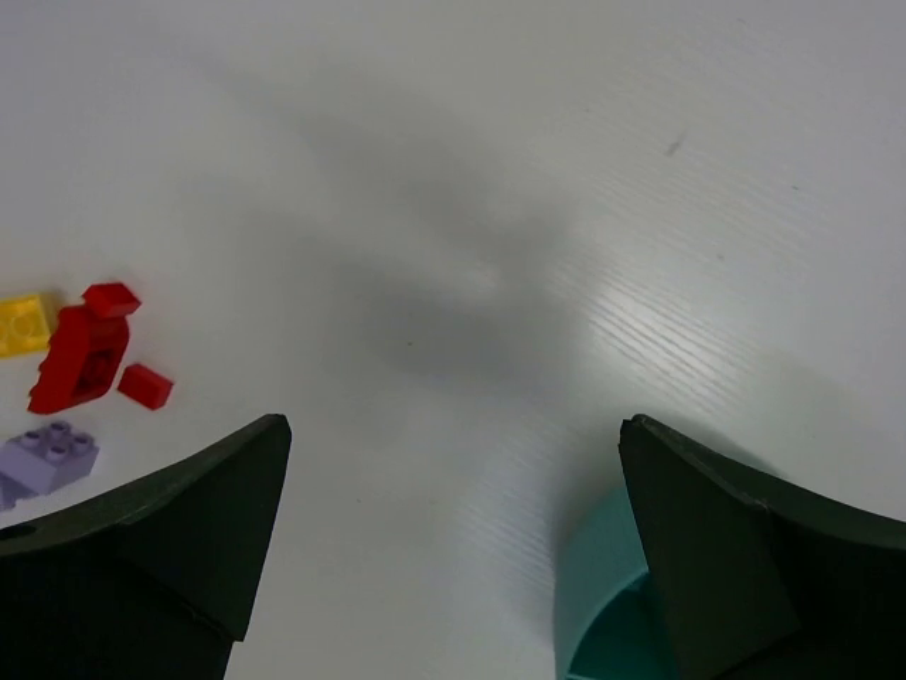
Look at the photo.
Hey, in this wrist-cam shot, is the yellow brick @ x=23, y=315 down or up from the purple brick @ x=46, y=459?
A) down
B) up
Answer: B) up
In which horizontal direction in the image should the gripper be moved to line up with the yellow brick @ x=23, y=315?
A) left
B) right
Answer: A) left
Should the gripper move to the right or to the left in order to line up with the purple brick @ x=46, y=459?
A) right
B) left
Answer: B) left
